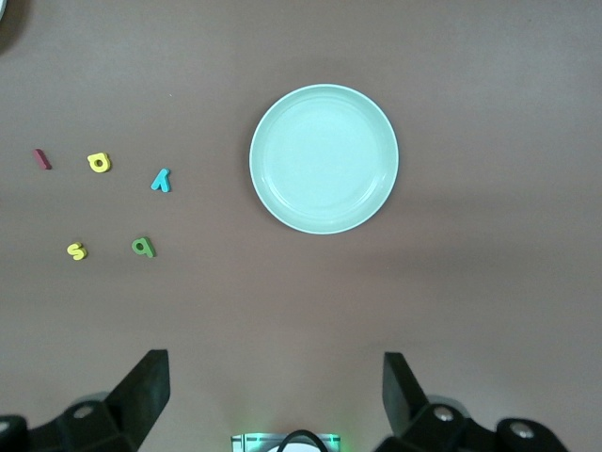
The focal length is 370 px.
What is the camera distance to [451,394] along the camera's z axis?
0.636m

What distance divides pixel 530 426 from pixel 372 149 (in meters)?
0.435

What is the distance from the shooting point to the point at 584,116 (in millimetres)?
498

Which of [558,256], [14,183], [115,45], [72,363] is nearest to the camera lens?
[115,45]

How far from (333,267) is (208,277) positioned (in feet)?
0.633

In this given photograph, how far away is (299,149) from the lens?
1.636ft

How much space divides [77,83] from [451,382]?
0.735 m

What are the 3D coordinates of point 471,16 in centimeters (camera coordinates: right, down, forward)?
(21.4, -26.8, 45.9)

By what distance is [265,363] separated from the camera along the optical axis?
611 millimetres

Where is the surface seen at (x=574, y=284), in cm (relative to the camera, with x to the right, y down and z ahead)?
(43.2, 9.1, 57.5)

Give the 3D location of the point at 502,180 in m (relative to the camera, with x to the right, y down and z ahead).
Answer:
(0.288, -0.068, 0.523)

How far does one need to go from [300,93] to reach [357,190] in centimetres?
15.3

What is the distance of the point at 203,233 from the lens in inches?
21.20

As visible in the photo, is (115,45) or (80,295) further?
(80,295)

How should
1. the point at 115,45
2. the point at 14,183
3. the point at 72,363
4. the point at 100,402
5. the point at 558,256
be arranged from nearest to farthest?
the point at 100,402 → the point at 115,45 → the point at 14,183 → the point at 558,256 → the point at 72,363

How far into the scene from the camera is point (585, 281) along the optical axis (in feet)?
1.883

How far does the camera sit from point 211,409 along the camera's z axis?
0.639 m

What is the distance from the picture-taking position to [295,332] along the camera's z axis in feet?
1.944

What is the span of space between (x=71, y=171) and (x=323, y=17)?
400 mm

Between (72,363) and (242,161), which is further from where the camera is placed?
(72,363)

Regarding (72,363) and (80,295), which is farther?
(72,363)

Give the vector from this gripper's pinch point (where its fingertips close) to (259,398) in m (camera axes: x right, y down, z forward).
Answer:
(-0.067, 0.239, 0.469)

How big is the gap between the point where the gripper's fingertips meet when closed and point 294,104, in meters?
0.381

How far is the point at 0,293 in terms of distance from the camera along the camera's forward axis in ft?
1.841

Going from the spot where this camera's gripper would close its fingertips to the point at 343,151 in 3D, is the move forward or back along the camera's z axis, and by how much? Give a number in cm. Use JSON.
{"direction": "forward", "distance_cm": 33.7}

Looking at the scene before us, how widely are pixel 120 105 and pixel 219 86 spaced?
0.135m

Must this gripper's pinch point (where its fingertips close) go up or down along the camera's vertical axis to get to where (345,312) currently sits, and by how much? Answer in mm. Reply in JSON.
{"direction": "down", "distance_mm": 75}
